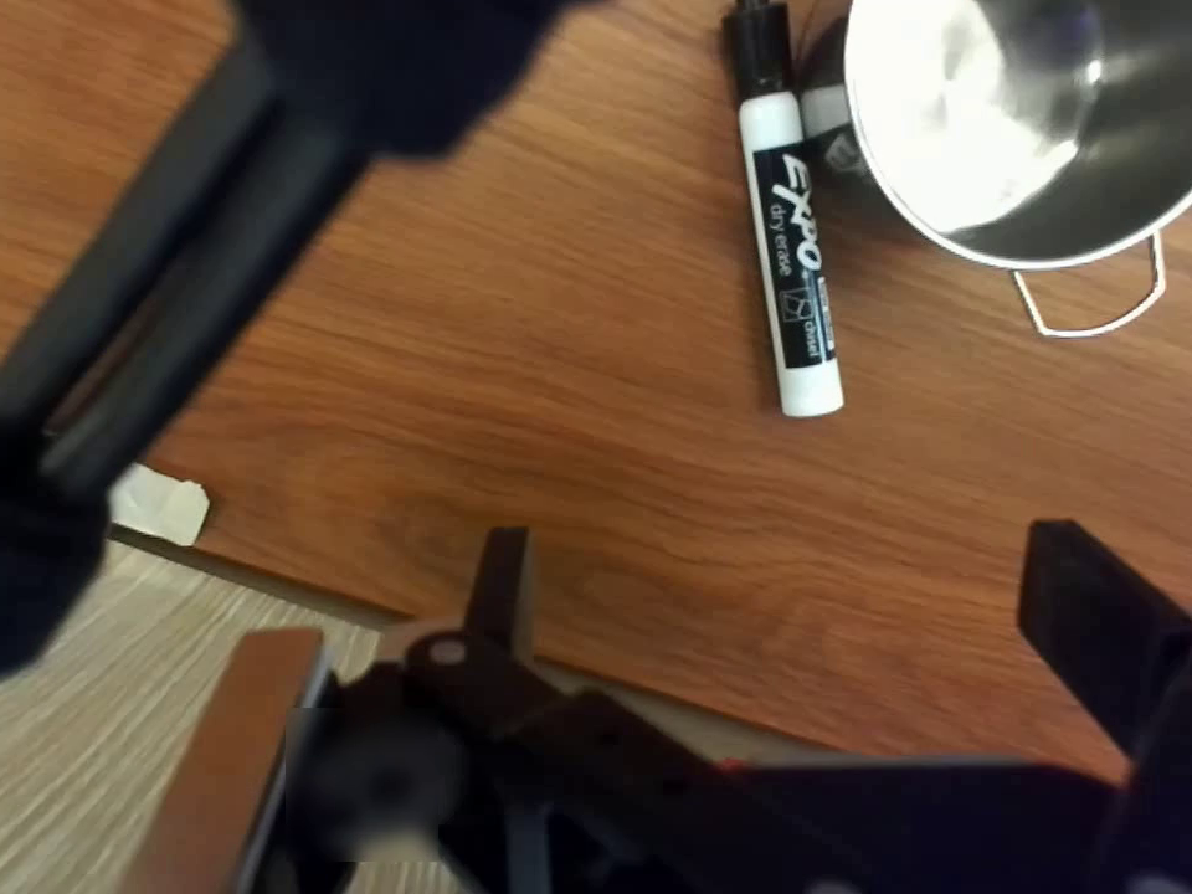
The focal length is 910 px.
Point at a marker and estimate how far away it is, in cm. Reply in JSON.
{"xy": [784, 217], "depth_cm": 26.6}
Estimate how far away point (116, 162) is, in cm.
27.4
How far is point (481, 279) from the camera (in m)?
0.287
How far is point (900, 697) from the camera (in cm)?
32.8
